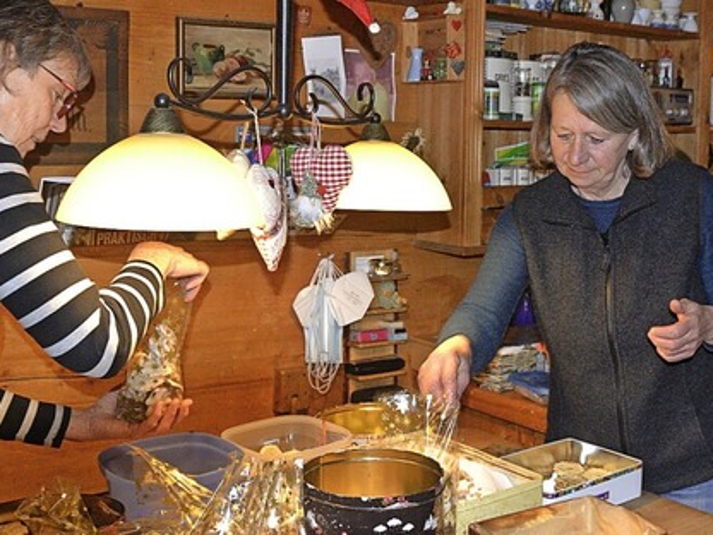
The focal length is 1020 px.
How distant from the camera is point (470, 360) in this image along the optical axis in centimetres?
186

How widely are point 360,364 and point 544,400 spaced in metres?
0.51

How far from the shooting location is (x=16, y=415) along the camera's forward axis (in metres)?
1.70

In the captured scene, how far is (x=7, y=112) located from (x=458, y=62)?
1.48m

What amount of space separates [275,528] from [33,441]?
24.1 inches

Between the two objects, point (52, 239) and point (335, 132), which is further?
point (335, 132)

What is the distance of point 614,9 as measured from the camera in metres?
3.02

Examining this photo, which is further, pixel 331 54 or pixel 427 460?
pixel 331 54

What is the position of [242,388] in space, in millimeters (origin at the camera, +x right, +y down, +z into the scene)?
(-294, 312, 2665)

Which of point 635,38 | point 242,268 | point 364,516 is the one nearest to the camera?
point 364,516

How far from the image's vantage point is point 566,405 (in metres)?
1.97

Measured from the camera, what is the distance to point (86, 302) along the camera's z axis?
134cm

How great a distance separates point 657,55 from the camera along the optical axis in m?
3.28

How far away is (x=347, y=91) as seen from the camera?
2.73 m

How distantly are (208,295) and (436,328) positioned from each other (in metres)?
0.74

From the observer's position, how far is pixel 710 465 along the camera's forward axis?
1850 mm

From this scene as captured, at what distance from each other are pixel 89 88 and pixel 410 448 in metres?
1.27

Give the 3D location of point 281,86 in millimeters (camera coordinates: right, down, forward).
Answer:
(-116, -283, 1608)

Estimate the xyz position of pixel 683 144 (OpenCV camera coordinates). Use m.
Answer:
(1.06, -0.40, 3.27)

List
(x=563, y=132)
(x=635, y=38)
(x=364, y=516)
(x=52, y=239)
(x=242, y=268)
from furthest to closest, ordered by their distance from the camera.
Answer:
(x=635, y=38) → (x=242, y=268) → (x=563, y=132) → (x=52, y=239) → (x=364, y=516)

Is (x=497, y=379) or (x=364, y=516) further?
(x=497, y=379)

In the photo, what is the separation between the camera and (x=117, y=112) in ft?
7.83

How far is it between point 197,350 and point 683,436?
1238mm
